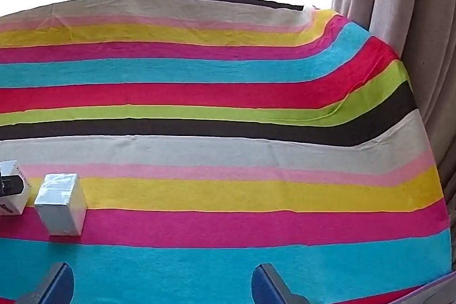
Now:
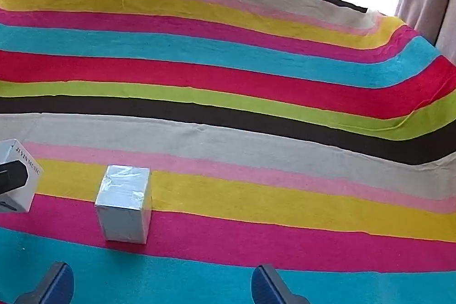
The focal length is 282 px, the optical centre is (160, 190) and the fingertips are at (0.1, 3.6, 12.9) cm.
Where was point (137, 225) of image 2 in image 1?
[70, 220]
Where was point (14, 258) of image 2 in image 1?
out of view
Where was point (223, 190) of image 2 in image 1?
[148, 187]
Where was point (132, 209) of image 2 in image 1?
[60, 204]
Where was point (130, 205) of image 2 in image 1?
[59, 202]
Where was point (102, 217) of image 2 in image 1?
[42, 216]
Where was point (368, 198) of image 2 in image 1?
[296, 180]
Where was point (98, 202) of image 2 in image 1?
[36, 202]
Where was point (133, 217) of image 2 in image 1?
[63, 211]
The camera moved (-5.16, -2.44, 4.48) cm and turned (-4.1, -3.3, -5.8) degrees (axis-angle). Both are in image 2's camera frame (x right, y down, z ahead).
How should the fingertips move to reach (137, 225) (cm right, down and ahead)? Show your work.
Match in image 1: (70, 220)
Lens distortion: too large to triangulate
Depth by eye ≈ 19.8 cm
Right of the camera = (x − centre x) × depth ÷ focal length = (137 − 160) × 19.8 ÷ 282 = -1.6 cm
Down from the camera = (y − centre y) × depth ÷ focal length = (225 − 190) × 19.8 ÷ 282 = 2.5 cm
Offset = (right, down, depth) − fingertips = (-1.6, 2.5, 19.8) − (0.1, 3.6, 12.9) = (-1.7, -1.1, 6.9) cm
Between the fingers? no
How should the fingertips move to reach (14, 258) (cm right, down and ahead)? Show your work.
Match in image 1: out of view, so can't triangulate
Depth by eye ≈ 20.4 cm
Right of the camera ≈ -12.0 cm
Down from the camera ≈ 5.6 cm
Offset = (right, down, depth) − fingertips = (-12.0, 5.6, 20.4) − (0.1, 3.6, 12.9) = (-12.1, 2.0, 7.5) cm
Between the fingers? no
